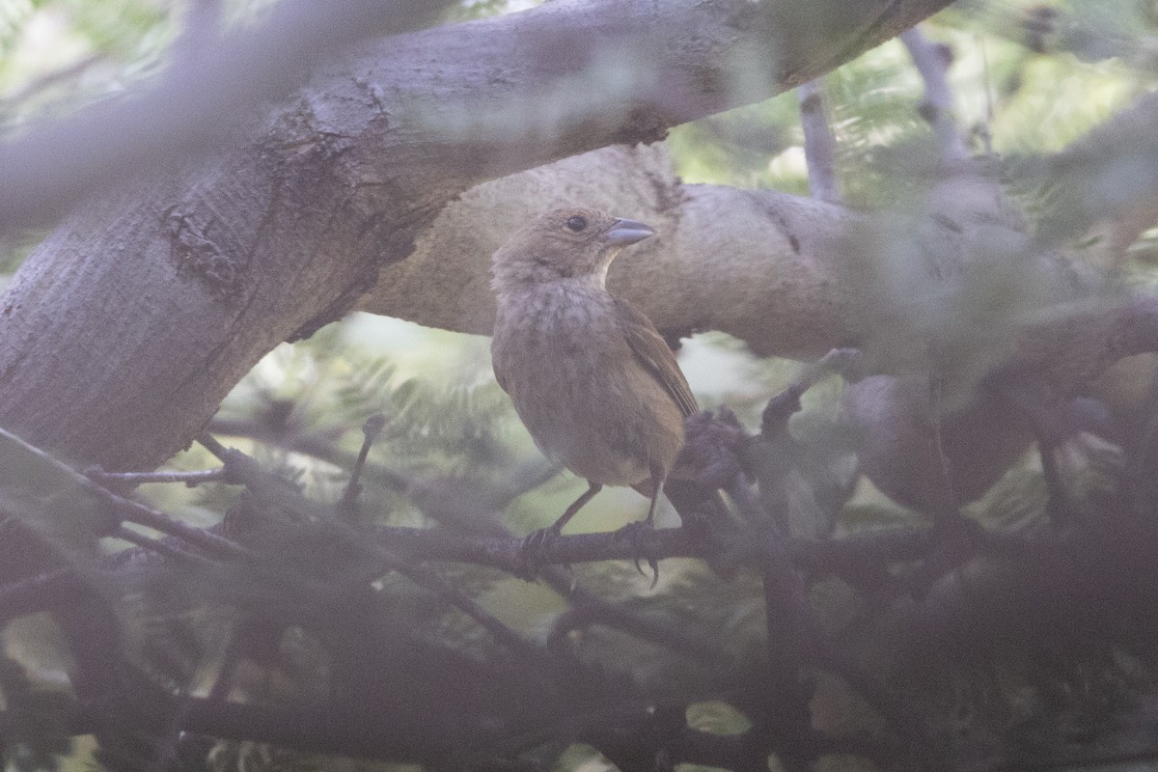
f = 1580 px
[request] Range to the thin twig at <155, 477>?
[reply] Maybe 42.8cm.
